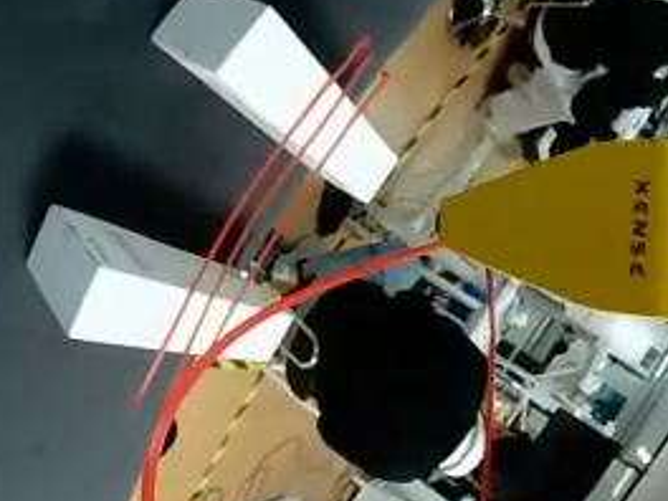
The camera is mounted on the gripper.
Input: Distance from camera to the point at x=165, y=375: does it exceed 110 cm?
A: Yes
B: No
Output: B
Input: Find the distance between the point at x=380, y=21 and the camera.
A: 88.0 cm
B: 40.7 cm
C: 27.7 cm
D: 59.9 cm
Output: D
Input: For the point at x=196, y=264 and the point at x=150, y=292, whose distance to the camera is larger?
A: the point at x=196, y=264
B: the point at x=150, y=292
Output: A
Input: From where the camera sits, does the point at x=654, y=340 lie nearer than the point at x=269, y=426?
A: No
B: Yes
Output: A
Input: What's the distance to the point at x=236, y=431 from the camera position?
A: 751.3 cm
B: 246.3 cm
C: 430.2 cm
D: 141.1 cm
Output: B
